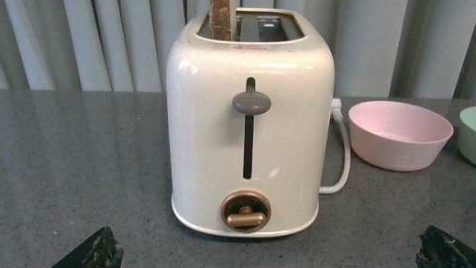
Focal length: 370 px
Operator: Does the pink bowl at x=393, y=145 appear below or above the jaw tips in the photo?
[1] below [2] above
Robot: 2
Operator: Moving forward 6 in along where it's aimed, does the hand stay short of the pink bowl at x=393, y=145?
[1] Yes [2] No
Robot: 1
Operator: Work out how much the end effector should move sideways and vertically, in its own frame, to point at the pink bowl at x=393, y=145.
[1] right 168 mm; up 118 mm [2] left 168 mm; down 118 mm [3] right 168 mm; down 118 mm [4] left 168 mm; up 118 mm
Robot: 3
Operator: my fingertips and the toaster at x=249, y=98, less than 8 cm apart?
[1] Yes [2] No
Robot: 2
